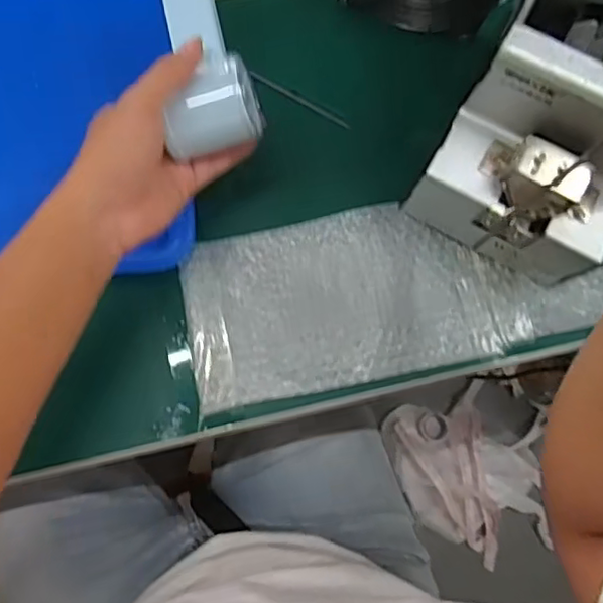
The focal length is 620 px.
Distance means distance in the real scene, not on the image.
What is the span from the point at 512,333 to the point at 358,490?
8.66 inches

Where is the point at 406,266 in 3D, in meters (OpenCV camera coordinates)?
(0.077, -0.027, 0.464)

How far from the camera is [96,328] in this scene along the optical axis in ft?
1.57

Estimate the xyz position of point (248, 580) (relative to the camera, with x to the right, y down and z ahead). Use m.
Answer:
(-0.037, 0.186, 0.436)

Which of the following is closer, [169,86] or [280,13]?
[169,86]

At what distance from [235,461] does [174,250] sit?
0.832 ft

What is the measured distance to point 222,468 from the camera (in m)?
0.61

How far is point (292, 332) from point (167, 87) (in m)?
0.20

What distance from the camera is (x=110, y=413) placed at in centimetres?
47.8

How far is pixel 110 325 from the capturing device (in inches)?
18.86

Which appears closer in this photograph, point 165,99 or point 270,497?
point 165,99

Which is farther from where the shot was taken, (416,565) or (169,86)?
(416,565)

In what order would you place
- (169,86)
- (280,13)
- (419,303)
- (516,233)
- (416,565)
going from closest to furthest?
(169,86) → (516,233) → (419,303) → (280,13) → (416,565)

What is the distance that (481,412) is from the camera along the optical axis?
1.14 m

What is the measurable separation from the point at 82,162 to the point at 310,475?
1.216 ft

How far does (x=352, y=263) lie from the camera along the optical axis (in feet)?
1.51

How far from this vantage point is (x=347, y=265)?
0.46 metres

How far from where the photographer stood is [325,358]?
0.45 m

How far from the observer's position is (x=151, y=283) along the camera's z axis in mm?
478

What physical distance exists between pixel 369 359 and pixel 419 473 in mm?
746

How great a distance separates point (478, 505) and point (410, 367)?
30.39 inches

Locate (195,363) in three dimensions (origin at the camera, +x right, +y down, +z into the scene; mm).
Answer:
(-77, 44, 445)

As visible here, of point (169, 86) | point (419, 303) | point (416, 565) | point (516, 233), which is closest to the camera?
point (169, 86)
